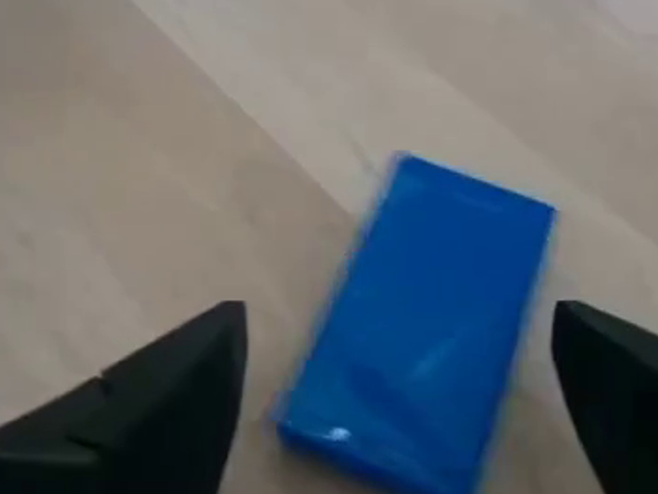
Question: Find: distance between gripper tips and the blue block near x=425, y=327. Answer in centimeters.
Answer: 0.5

